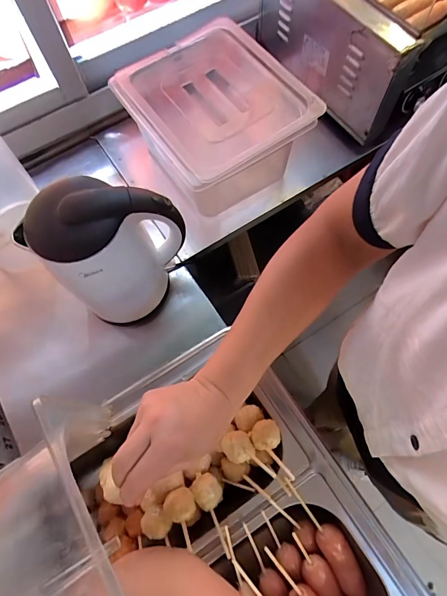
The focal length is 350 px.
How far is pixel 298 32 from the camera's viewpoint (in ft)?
2.474

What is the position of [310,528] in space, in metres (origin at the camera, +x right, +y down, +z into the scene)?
(0.099, 0.261, 0.399)

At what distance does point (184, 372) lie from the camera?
17.39 inches

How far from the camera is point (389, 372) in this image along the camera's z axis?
32.2 cm

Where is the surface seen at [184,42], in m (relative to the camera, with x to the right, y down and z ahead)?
(-0.077, -0.506, 0.694)

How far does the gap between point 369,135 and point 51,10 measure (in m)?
0.649

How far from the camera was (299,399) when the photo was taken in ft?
4.564

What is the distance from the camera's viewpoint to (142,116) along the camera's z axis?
0.625 meters

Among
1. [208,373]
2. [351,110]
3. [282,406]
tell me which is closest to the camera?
[208,373]

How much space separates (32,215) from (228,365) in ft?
1.064

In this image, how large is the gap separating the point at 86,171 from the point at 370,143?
65.3cm

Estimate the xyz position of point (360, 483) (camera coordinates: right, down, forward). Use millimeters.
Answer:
(466, 630, 1189)

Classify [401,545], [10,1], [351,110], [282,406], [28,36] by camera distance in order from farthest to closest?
[401,545]
[351,110]
[28,36]
[10,1]
[282,406]

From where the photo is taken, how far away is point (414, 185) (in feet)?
0.869

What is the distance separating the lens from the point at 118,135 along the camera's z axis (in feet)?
2.658

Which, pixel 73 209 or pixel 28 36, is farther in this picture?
pixel 28 36

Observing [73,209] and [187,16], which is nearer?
[73,209]

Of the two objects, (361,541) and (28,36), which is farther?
(28,36)

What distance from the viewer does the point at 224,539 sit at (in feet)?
1.222

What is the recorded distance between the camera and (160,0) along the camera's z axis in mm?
744

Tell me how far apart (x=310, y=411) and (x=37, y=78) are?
47.02 inches

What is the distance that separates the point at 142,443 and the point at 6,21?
28.34 inches

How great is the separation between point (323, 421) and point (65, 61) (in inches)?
46.73
